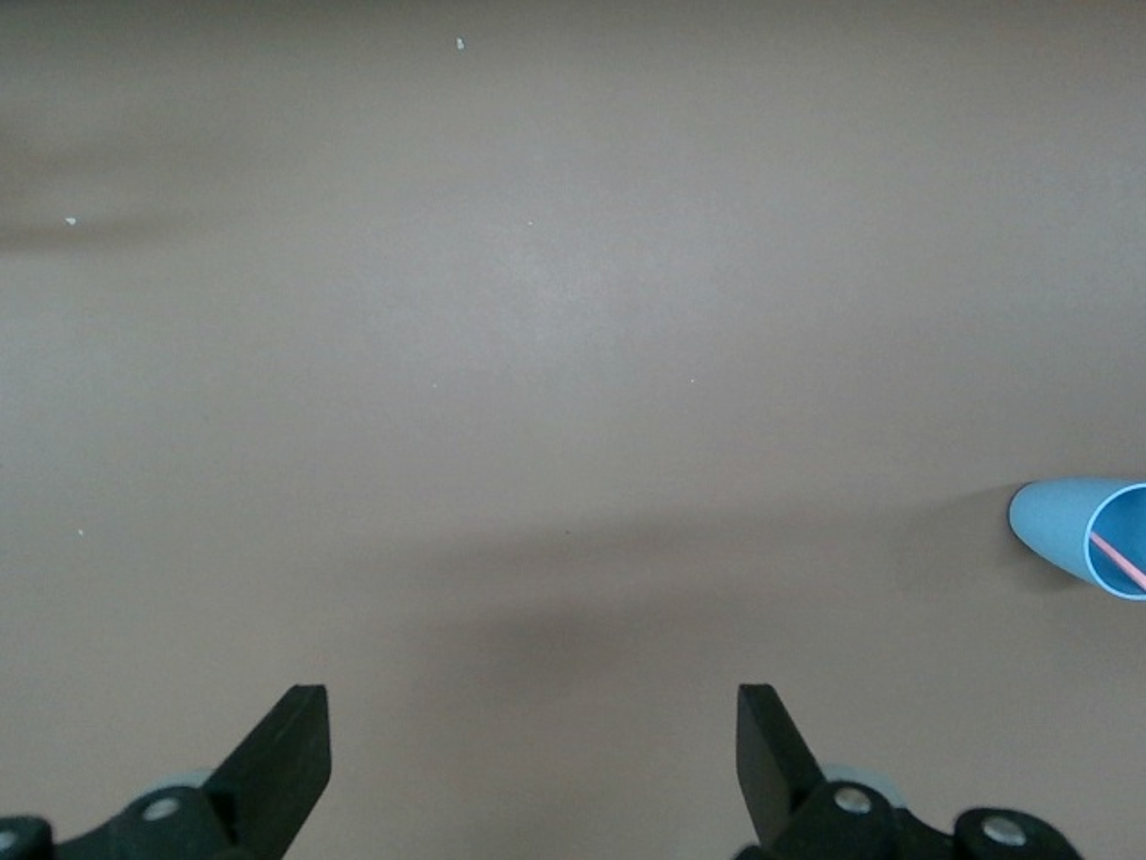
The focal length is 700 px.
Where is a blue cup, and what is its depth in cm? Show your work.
Location: (1057, 515)
Opposite edges: (1077, 479), (1077, 577)
Span in pixels = 577 - 479 = 98 px
True span ≈ 7.2 cm
Depth = focal length · true span / span in pixels = 700 · 7.2 / 98 = 51.4 cm
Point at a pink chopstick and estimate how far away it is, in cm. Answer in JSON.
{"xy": [1116, 556], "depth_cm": 48.3}
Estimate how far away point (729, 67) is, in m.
0.516
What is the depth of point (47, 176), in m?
0.527
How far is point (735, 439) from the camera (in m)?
0.550
